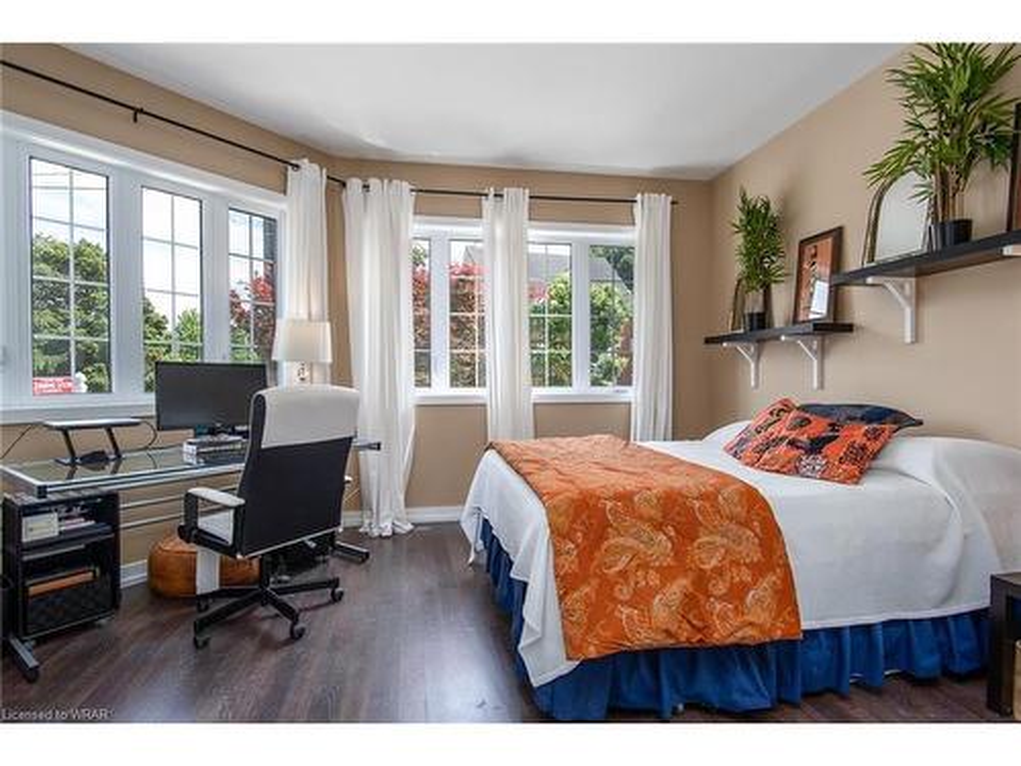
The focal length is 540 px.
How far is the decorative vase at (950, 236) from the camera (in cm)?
214.5
